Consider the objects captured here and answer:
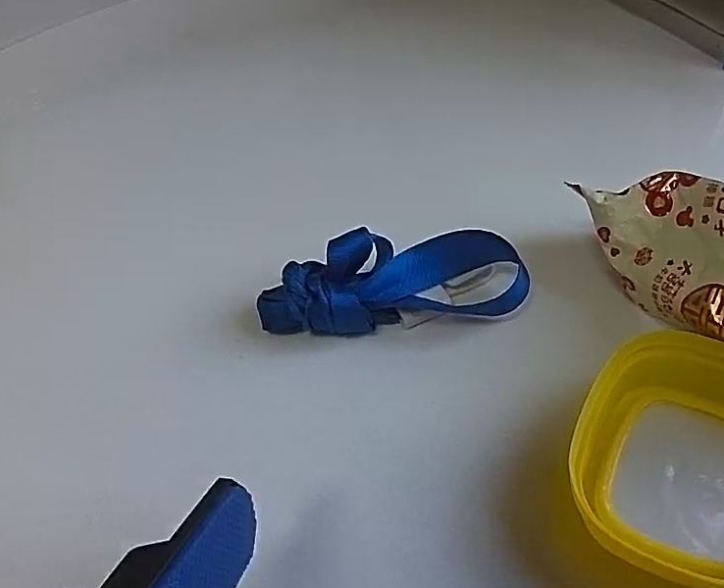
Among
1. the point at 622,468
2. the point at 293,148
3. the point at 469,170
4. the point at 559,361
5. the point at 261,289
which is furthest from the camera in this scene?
the point at 293,148

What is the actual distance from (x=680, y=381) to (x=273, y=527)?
4.75 inches

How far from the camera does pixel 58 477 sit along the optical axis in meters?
0.162

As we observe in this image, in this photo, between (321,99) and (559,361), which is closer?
(559,361)

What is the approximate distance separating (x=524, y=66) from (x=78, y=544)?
0.318 metres

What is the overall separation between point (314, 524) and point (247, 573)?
22 millimetres

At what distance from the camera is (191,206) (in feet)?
0.822

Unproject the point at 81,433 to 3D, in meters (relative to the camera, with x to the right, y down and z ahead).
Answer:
(-0.091, 0.042, 0.173)

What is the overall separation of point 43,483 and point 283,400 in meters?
0.082

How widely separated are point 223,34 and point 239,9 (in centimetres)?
2.5

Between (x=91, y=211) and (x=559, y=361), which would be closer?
(x=559, y=361)

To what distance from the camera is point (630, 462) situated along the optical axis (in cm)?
14.5

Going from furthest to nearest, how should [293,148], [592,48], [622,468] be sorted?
[592,48], [293,148], [622,468]

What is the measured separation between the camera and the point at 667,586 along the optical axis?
0.393 feet

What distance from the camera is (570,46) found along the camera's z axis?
13.54 inches

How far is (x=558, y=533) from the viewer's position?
135 mm

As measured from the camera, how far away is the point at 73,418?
0.582 feet

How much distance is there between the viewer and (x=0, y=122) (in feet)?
1.178

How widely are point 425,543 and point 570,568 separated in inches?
1.43

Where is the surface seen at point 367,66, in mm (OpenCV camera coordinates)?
(-1, -132, 333)

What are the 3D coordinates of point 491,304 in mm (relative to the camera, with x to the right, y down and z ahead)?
(40, 3, 180)

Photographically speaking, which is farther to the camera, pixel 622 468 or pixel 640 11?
pixel 640 11

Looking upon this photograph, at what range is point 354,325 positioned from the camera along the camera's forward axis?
183 mm
